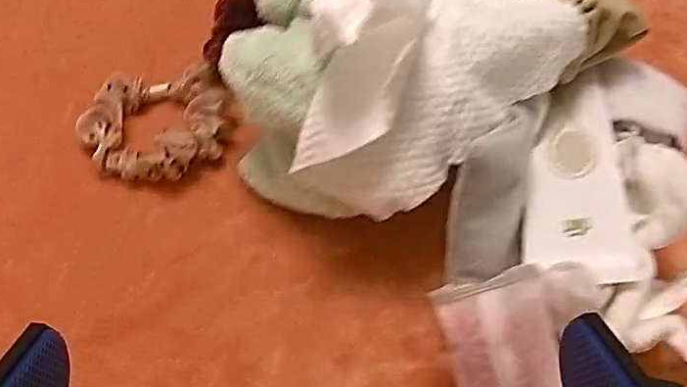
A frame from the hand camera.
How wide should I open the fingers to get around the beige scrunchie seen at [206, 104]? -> 7.7 centimetres
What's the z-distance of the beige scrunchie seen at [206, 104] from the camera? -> 29.8 centimetres
